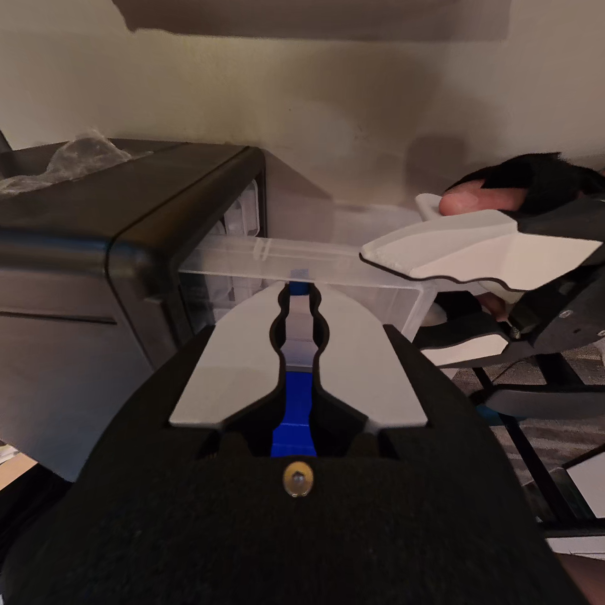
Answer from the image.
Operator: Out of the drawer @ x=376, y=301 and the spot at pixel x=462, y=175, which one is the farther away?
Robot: the spot at pixel x=462, y=175
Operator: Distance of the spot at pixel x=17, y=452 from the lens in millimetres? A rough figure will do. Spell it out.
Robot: two hundred eighty-four millimetres
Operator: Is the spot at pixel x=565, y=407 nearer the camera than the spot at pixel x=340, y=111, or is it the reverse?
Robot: the spot at pixel x=340, y=111
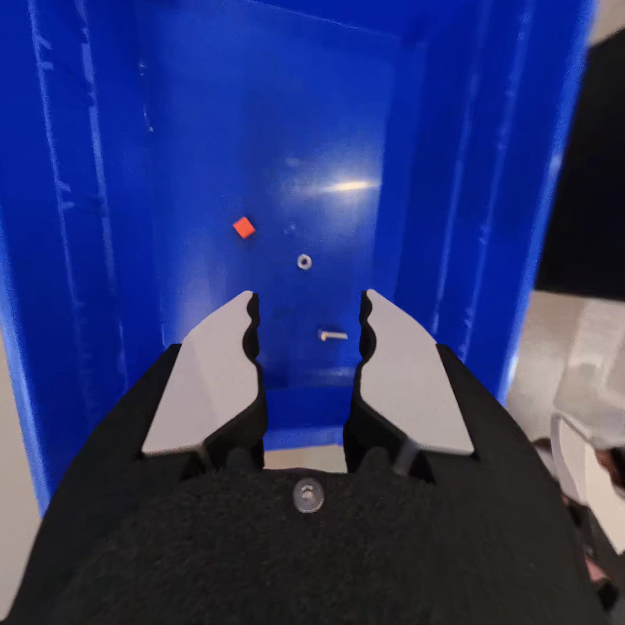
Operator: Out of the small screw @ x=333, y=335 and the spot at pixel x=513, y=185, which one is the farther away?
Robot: the small screw @ x=333, y=335
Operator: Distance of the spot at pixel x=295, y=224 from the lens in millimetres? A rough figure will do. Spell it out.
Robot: one hundred ninety-five millimetres
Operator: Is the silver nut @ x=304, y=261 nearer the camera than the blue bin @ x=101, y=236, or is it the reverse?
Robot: the blue bin
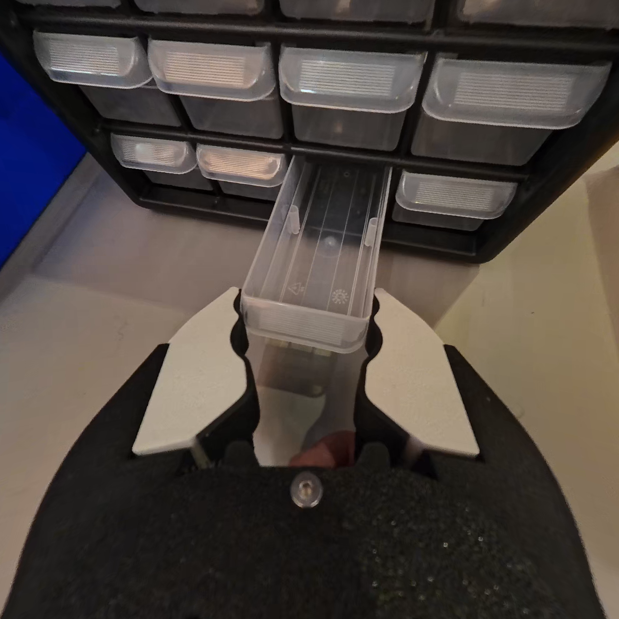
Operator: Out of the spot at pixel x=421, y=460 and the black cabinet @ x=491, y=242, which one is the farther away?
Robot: the black cabinet @ x=491, y=242
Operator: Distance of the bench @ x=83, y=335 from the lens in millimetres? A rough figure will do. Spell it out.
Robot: one hundred seventy-six millimetres
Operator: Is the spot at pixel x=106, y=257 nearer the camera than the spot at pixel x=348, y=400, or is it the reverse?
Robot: the spot at pixel x=348, y=400
